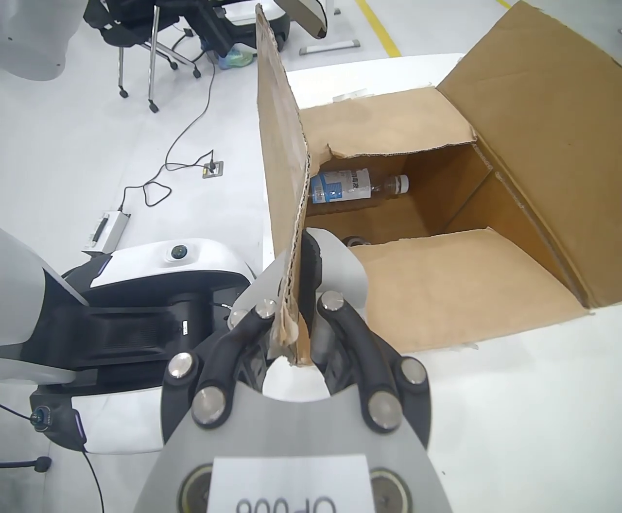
By how much does the camera's distance to the point at (x=90, y=94) exceed its distance to the point at (x=374, y=467)? (Unit: centimetres) Digits only.
Answer: 175.2
Distance of the point at (x=445, y=49) from camera < 120 cm? Return a boolean.
Answer: False
please estimate depth for the point at (x=461, y=243)
(Unit: centimetres) Digits only.
Answer: 22.0
Which one is farther, camera-wise: the point at (x=506, y=250) or the point at (x=158, y=498)?
Answer: point at (x=506, y=250)
I want to know how far the point at (x=185, y=213) is from the point at (x=158, y=498). (Unit: centimetres) Digits only.
Answer: 132.9
Estimate the camera's range to the point at (x=185, y=213). (Unit: centimetres) Digits only.
Answer: 121.5
